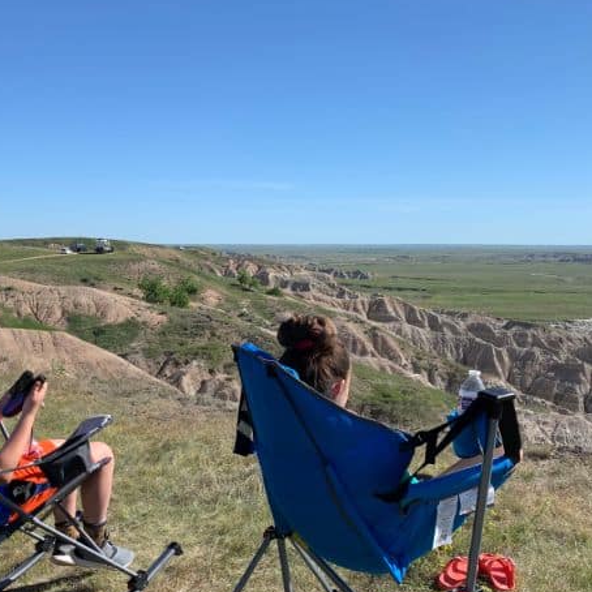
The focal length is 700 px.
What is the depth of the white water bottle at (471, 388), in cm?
332.6
